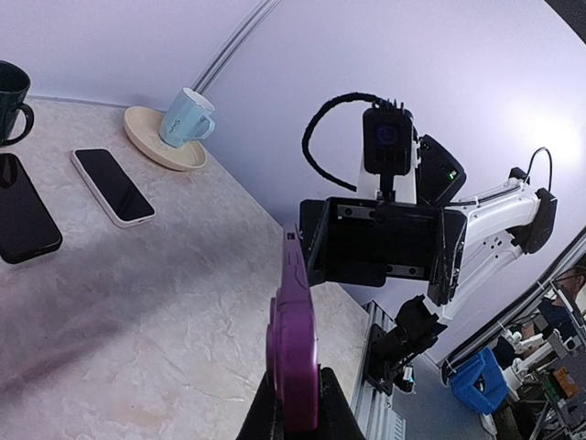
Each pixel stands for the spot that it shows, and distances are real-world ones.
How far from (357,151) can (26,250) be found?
68.7cm

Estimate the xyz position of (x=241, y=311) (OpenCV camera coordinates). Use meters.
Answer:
(-0.073, 0.125, 0.431)

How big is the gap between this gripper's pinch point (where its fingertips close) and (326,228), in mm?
151

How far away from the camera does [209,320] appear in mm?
373

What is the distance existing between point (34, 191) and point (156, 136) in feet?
1.19

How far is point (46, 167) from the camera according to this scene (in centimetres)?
33.5

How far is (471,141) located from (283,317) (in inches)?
29.66

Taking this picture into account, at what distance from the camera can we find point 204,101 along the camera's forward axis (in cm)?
64.4

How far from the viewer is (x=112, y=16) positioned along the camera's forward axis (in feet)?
1.44

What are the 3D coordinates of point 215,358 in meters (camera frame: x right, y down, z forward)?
(-0.088, 0.155, 0.334)

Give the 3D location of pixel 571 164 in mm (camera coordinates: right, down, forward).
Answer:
(688, -139, 584)

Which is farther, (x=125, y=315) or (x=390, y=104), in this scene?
(x=125, y=315)

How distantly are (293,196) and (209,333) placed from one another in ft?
1.67

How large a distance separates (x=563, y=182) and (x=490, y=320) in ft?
1.31

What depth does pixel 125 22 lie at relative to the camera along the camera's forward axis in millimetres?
475

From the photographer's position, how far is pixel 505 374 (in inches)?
43.04

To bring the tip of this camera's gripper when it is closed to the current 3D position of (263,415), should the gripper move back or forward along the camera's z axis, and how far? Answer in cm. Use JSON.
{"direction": "back", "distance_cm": 2.8}

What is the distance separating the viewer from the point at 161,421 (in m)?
0.23

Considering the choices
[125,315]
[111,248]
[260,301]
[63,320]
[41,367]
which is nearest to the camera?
[41,367]

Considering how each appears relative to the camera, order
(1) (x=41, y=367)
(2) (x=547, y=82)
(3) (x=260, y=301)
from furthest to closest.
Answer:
(2) (x=547, y=82), (3) (x=260, y=301), (1) (x=41, y=367)

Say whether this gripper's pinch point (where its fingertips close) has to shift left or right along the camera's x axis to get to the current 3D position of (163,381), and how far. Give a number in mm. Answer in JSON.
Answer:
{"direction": "left", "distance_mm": 126}

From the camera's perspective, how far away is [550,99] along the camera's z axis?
1.886ft

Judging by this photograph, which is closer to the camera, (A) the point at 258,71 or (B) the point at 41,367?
(B) the point at 41,367

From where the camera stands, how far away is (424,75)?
2.191ft

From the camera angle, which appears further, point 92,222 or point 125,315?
point 92,222

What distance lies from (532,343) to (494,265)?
3.229 ft

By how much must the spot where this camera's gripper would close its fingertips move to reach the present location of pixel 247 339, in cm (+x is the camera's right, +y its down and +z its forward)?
(-6.1, 10.3, 30.2)
